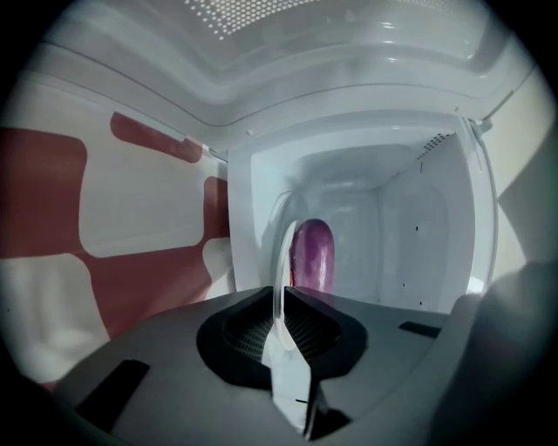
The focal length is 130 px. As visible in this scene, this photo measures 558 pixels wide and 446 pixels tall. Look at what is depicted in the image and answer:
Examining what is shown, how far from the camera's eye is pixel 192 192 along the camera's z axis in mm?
107

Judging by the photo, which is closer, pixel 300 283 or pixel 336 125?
pixel 336 125

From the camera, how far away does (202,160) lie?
0.384ft

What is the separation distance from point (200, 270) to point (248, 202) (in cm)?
7.8

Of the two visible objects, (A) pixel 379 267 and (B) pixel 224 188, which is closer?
(B) pixel 224 188

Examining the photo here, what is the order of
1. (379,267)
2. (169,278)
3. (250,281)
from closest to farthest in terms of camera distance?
(169,278), (250,281), (379,267)

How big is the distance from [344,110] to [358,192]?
262 mm

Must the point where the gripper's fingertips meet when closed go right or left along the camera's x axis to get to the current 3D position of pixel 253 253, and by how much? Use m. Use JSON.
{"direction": "left", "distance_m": 0.031}

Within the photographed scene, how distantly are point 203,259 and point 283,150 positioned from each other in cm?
12.6

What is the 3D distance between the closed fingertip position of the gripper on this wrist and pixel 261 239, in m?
0.05

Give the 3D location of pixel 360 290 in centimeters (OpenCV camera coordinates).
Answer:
(21.1, 17.8, 28.8)

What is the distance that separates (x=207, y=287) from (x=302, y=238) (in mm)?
108

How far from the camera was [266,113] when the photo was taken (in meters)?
0.07

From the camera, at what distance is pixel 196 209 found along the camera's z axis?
4.38 inches

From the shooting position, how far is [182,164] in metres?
0.10

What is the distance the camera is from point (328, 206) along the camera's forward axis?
316mm

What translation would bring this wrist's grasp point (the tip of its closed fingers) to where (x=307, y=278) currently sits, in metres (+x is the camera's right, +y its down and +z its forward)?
(0.023, 0.008, 0.026)

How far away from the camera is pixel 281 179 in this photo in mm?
166

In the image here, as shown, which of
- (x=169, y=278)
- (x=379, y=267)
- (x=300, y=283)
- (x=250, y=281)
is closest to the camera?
(x=169, y=278)

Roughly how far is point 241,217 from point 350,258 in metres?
0.30

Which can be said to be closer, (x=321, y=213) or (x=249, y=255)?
(x=249, y=255)

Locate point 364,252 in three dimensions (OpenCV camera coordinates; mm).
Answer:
(209, 74, 288)

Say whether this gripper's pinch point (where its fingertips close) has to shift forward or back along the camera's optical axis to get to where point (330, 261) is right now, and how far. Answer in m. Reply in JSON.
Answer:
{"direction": "forward", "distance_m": 0.025}

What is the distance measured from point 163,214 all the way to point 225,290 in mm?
99

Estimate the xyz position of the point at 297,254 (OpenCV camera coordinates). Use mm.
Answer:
(20, 35, 140)

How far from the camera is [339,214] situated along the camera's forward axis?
1.009 feet

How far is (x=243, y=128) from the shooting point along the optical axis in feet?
0.29
